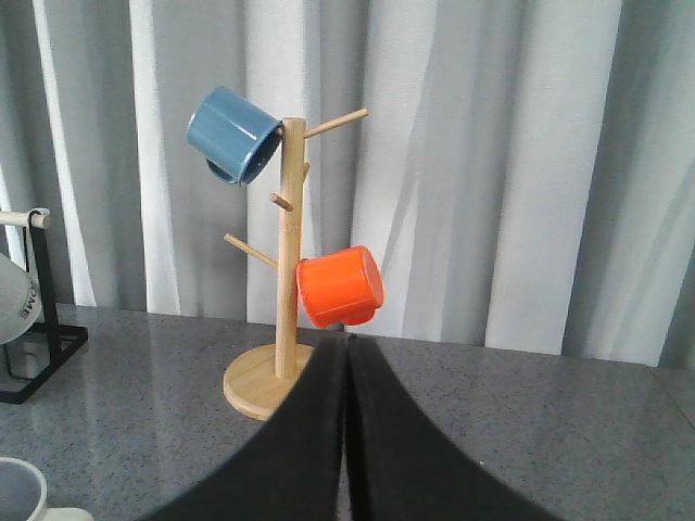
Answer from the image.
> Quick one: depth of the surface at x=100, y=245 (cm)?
71.6 cm.
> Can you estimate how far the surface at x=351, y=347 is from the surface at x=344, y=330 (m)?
0.615 m.
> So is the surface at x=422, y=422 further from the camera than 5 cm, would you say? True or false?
True.
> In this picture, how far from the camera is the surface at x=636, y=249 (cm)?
62.2 cm.
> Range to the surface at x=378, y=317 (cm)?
69.7 cm.
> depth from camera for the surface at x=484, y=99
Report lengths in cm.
60.2 cm.
